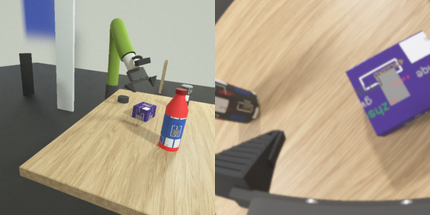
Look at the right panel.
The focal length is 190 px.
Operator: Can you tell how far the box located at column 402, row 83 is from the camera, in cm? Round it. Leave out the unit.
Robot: 16
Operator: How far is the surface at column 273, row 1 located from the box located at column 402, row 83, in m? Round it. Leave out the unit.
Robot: 0.31
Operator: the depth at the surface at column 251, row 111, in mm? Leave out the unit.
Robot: 278
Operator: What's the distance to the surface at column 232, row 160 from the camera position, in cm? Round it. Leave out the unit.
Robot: 9
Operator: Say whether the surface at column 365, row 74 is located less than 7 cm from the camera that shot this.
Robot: No.
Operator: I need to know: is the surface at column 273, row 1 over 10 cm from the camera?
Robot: Yes.
